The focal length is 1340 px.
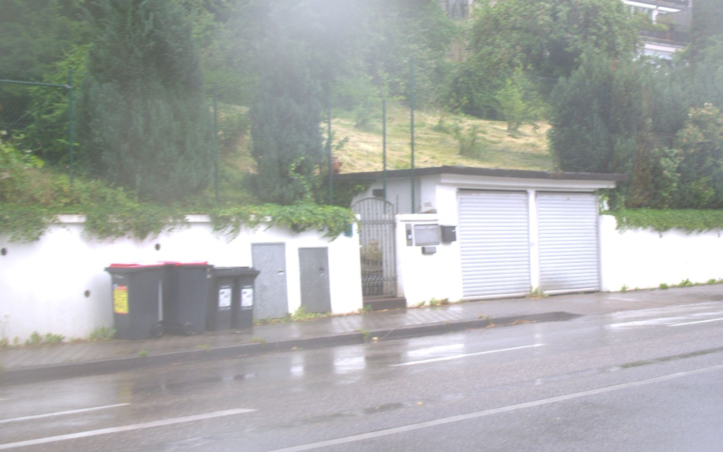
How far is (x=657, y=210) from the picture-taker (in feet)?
99.5

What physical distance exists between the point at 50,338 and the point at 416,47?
102 feet

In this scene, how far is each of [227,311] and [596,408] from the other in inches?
403

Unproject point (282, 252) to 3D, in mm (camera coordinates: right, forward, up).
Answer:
(-1263, 21286, -419)

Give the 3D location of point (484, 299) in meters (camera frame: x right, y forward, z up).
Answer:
(2.36, 25.70, -1.39)

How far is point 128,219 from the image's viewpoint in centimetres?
1880

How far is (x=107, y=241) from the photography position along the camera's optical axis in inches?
730

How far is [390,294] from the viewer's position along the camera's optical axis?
933 inches

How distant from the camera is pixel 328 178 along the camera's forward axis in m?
25.7

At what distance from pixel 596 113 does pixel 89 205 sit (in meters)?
14.8

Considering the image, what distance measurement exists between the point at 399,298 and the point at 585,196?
6.61 meters

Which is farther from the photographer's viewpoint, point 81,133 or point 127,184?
point 81,133

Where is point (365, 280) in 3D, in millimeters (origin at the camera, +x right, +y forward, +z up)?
(64, 22769, -929)

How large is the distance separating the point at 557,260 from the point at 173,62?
35.0ft

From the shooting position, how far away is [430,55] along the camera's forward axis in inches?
1911

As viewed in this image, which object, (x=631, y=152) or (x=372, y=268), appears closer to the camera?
(x=372, y=268)

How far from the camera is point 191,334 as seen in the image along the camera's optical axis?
18890 mm

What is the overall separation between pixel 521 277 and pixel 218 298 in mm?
9033

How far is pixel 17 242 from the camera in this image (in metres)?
17.4

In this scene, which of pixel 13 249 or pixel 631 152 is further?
pixel 631 152

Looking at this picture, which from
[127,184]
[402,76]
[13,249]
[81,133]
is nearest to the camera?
[13,249]

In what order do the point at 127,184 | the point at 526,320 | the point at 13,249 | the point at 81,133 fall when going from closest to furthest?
1. the point at 13,249
2. the point at 127,184
3. the point at 526,320
4. the point at 81,133

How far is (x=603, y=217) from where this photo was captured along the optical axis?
28970mm
